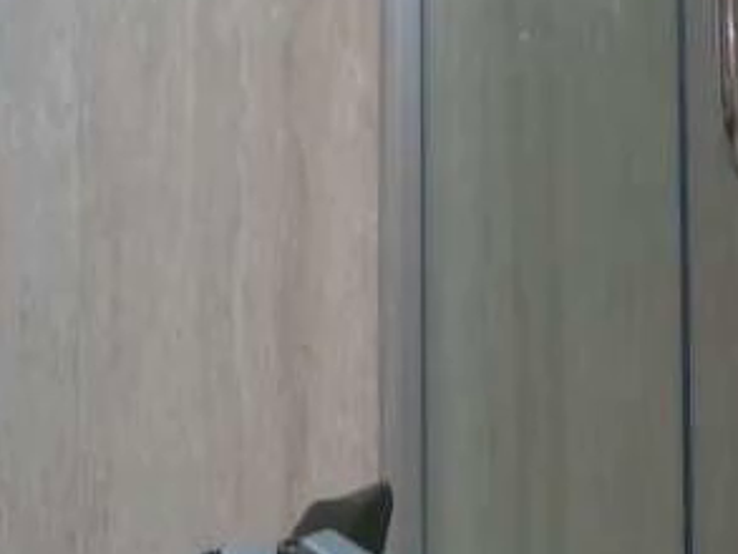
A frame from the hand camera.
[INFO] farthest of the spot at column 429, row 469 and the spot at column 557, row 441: the spot at column 429, row 469
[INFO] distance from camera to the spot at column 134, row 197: 28.9 inches
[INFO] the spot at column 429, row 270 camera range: 30.9 inches
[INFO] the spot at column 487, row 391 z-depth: 27.9 inches
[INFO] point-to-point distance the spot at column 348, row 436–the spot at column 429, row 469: 3.1 inches
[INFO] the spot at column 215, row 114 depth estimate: 29.8 inches
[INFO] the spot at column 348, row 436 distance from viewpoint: 31.4 inches
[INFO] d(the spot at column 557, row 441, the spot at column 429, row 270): 8.8 inches
